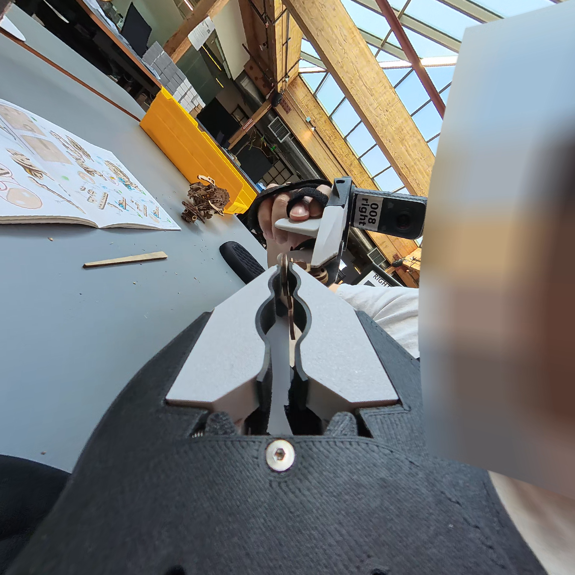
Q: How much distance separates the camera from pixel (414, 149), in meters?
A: Roughly 4.104 m.
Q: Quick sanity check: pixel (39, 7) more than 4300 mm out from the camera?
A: No.
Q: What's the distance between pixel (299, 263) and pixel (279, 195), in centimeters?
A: Roughly 12.1 cm.
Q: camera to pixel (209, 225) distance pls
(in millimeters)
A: Roughly 506 mm.
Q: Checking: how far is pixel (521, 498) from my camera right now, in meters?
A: Roughly 0.191 m.
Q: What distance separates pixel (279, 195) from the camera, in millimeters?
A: Roughly 259 mm.
